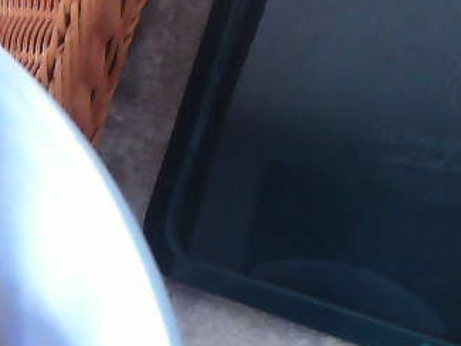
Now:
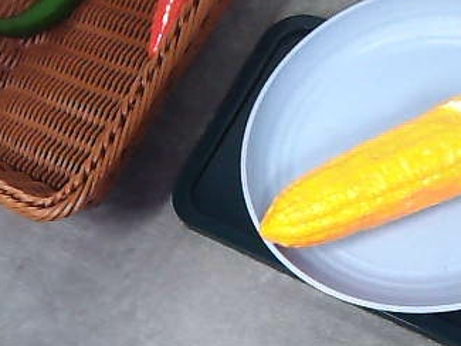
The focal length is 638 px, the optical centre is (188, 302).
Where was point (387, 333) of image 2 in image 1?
out of view
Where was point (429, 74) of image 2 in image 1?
out of view
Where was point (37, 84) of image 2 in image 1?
out of view
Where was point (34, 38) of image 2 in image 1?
out of view
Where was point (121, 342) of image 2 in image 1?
out of view
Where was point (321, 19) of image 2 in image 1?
out of view
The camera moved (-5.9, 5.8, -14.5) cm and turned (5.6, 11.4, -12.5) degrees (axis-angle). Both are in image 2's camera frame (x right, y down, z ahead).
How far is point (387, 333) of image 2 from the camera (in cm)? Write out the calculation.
Same point in image 1: out of view, so can't triangulate
Depth ≈ 35.0 cm
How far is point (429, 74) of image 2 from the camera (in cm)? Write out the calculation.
Same point in image 1: out of view, so can't triangulate
Depth ≈ 38.4 cm
